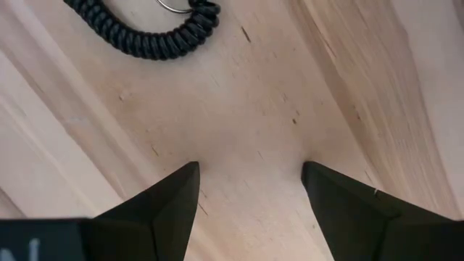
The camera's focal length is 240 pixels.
Please state the horizontal and vertical adjustment that aligns the gripper's axis with the black spring keychain located at (148, 36). Use centimeters. Left by 4.3 cm and up by 5.9 cm.
